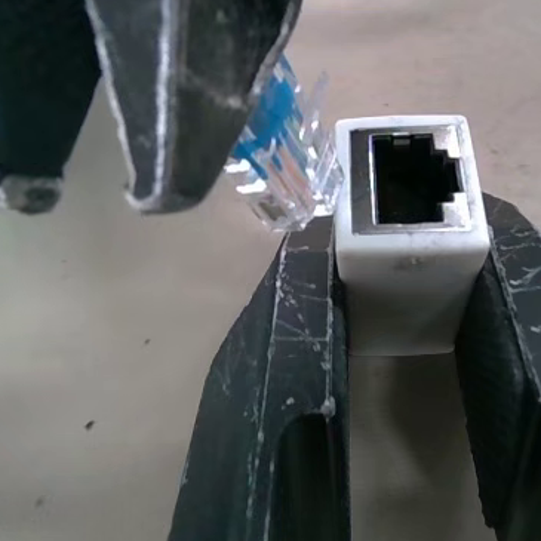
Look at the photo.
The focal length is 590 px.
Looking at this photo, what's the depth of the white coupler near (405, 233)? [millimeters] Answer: 68 millimeters, roughly.
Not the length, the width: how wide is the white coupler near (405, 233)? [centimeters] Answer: That'd be about 1.8 centimeters.
